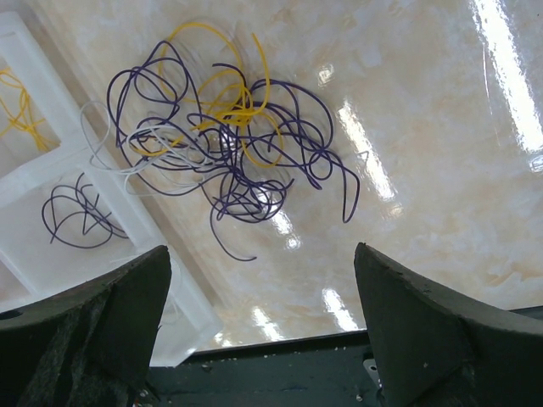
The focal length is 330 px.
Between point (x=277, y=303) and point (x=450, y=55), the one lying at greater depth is point (x=277, y=303).
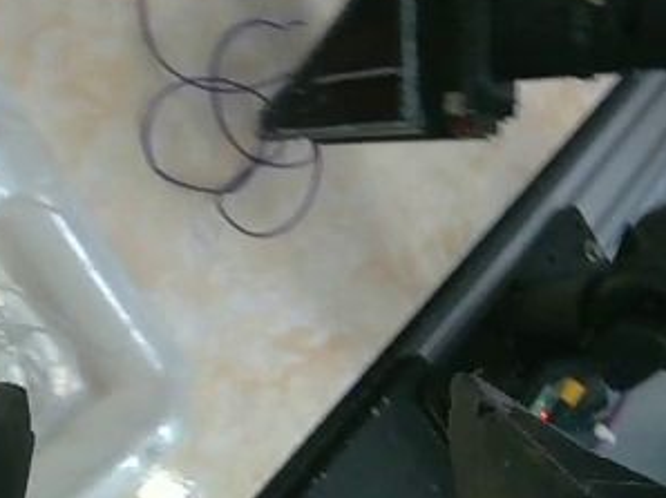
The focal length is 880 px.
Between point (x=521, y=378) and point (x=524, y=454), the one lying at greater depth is point (x=521, y=378).
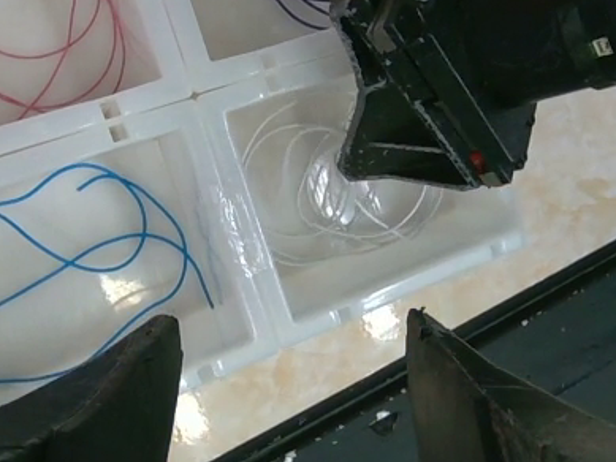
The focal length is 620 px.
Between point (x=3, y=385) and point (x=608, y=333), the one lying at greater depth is point (x=608, y=333).
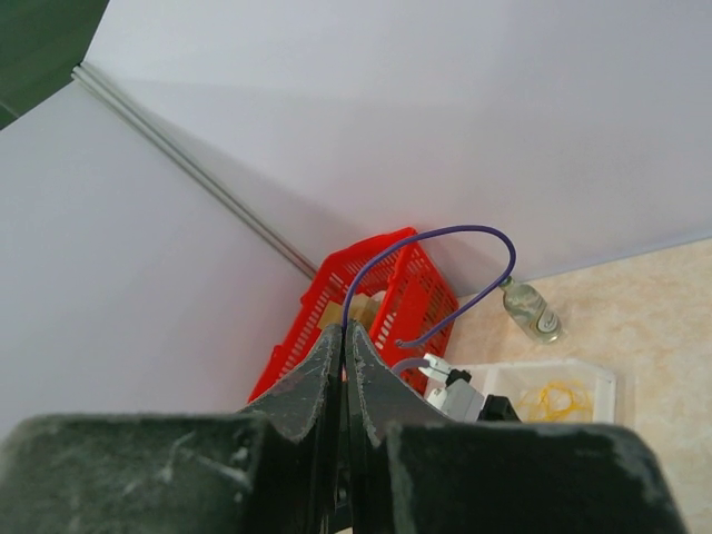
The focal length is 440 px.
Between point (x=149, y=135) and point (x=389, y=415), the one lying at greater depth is point (x=149, y=135).
